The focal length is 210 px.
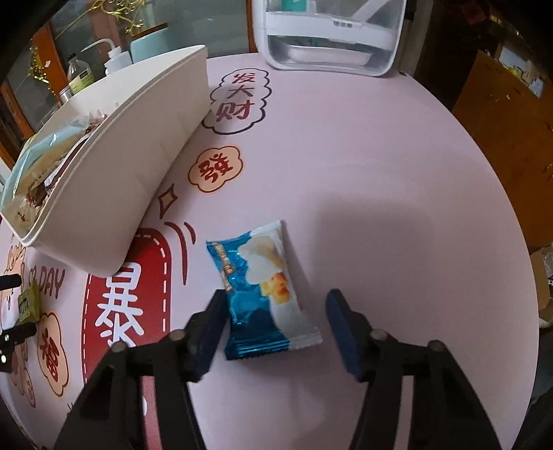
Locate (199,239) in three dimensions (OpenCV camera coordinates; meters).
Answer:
(-0.054, 0.000, 0.141)

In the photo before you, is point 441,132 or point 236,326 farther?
point 441,132

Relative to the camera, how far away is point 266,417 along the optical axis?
91mm

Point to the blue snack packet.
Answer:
[259,287]

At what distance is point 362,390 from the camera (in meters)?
0.10

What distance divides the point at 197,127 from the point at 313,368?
0.24 metres

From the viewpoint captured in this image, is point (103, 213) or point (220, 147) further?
point (220, 147)

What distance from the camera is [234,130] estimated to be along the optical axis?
194 millimetres

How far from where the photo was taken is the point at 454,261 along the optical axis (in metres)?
0.13

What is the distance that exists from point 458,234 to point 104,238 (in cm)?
28.3

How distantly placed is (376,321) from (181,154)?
8.53 inches

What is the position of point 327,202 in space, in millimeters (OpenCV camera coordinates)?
(38, -27, 154)

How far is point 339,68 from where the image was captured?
0.27 meters

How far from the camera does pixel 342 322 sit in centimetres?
8.6

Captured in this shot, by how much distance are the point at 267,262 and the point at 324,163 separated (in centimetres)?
10.8

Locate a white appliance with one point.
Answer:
(328, 38)

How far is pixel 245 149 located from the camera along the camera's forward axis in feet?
0.59

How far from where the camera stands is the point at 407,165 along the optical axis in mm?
176

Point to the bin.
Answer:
(114, 180)

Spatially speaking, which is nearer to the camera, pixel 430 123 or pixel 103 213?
pixel 103 213
